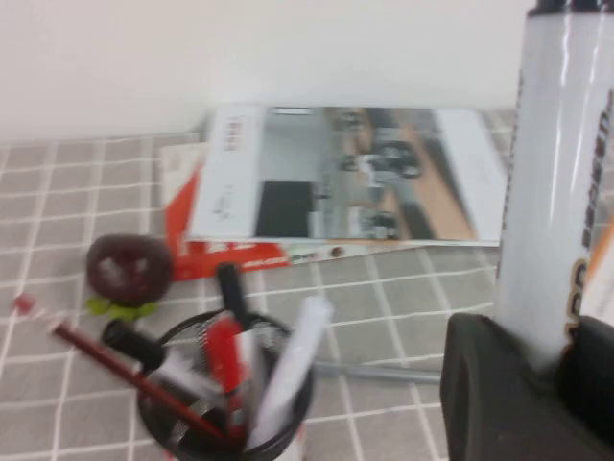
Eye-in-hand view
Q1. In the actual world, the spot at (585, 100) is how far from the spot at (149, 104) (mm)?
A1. approx. 568 mm

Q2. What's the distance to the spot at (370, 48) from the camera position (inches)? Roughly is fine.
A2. approx. 23 in

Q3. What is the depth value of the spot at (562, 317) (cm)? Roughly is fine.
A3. approx. 11 cm

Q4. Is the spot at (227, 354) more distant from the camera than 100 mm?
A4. yes

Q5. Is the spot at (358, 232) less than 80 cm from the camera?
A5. yes

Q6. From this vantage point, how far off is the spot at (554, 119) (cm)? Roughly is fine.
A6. approx. 10 cm

